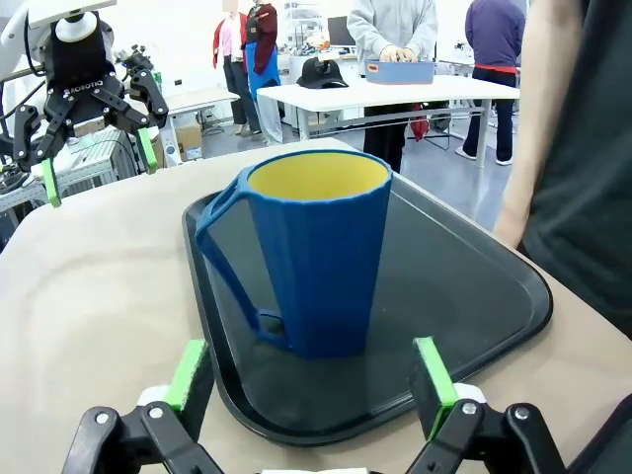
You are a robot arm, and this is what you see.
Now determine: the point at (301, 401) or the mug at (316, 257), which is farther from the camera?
The point at (301, 401).
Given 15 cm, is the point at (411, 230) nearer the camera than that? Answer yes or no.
No.
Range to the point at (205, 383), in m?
About 0.118 m.
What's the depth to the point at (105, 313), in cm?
About 27.4 cm.
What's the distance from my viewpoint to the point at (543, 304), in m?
About 0.239 m.
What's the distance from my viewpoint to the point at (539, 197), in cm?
About 37.2 cm.
